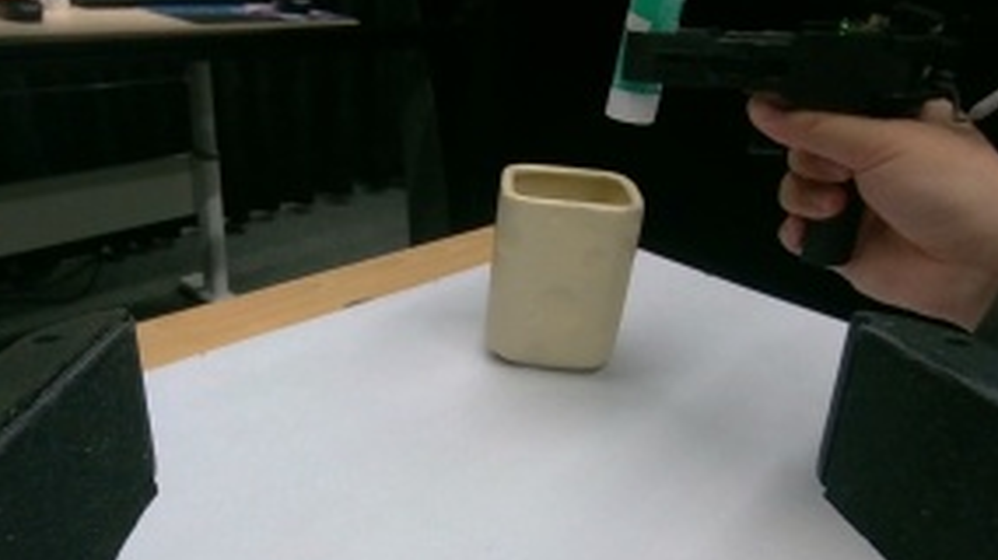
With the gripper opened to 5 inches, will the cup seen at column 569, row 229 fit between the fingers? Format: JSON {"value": true}
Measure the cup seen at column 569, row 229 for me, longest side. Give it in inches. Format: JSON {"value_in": 5.0}
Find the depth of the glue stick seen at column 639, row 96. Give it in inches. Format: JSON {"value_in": 14.9}
